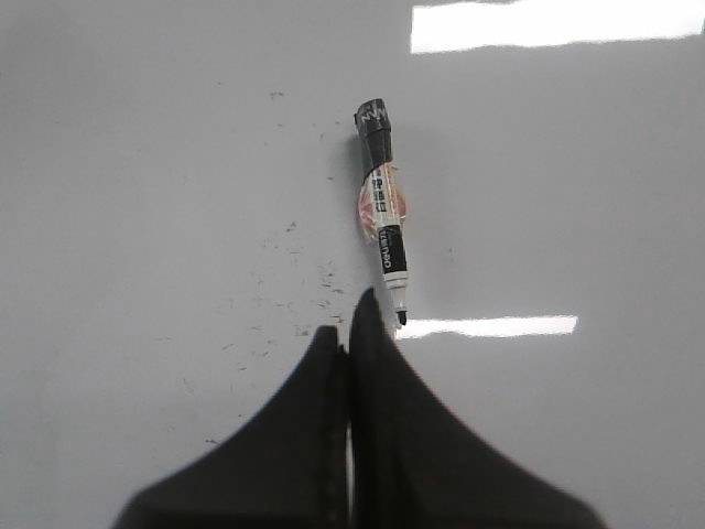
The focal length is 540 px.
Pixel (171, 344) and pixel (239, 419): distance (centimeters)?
roughly 6.2 cm
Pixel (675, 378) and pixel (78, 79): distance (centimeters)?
roughly 42.6 cm
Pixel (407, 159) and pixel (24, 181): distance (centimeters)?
roughly 25.1 cm
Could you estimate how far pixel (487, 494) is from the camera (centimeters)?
Maybe 6.0 cm.
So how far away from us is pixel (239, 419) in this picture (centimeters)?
The depth is 32.1 cm.
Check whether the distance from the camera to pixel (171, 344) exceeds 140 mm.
Yep.
